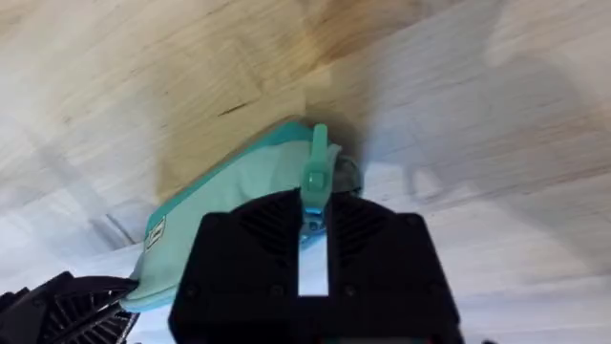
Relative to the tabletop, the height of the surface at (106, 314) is 3.9 inches.
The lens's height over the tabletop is 9.2 inches.
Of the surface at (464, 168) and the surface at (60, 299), the surface at (464, 168) is lower.
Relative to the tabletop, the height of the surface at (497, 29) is 0.0 inches.
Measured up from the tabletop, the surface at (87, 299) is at 3.9 inches.
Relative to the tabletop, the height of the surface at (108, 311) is 3.8 inches.
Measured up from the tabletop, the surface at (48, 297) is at 4.4 inches.
